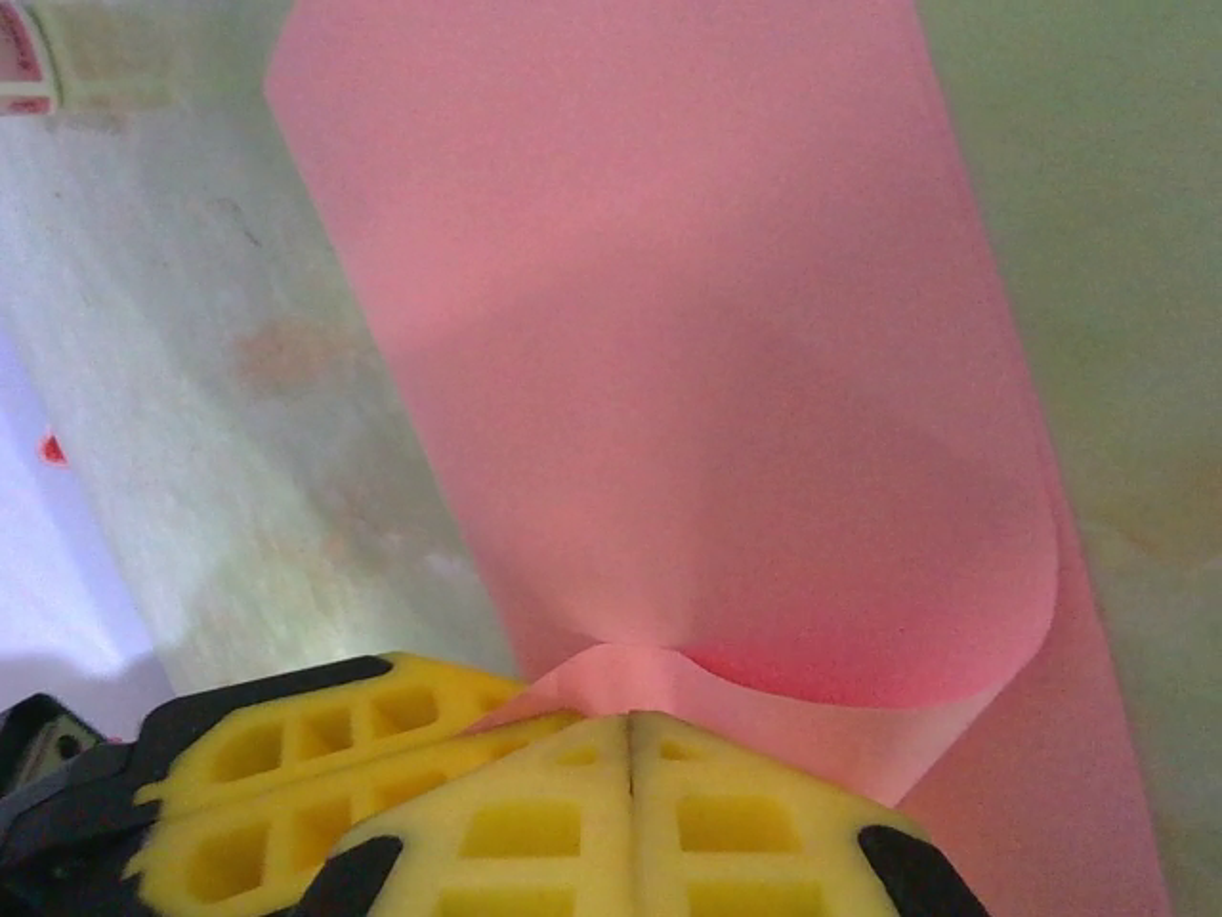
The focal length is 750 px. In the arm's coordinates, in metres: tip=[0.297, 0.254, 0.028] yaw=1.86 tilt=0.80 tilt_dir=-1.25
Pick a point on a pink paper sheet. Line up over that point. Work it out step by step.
Pink paper sheet: pixel (663, 249)
Where the gripper would land: (700, 695)
Error right in the picture ≈ -0.007 m
Error up in the picture ≈ 0.058 m
Picture right, in the arm's axes = (cos(yaw), sin(yaw)) = (cos(1.86), sin(1.86)) = (-0.285, 0.958)
Picture up, in the arm's axes = (-sin(yaw), cos(yaw)) = (-0.958, -0.285)
Move = error right * picture right + error up * picture up = -0.007 * (-0.285, 0.958) + 0.058 * (-0.958, -0.285) = (-0.054, -0.023) m
New position = tip + move = (0.297, 0.254) + (-0.054, -0.023) = (0.243, 0.231) m
Length of the move = sqrt((-0.054)^2 + (-0.023)^2) = 0.059 m
Lined up to begin with (within 0.02 m)? 0.059 >= 0.02, so no
